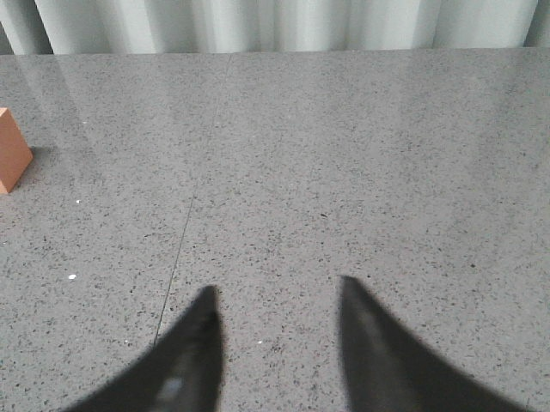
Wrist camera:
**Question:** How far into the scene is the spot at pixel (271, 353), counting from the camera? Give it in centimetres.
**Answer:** 28.5

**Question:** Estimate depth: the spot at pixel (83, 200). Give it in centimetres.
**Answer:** 40.4

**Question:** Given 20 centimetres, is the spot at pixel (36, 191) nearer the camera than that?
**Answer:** No

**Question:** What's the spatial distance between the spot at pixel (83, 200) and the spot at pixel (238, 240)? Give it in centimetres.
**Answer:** 16.0

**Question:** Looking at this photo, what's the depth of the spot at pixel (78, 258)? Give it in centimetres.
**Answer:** 35.1

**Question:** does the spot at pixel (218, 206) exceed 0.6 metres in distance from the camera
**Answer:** No

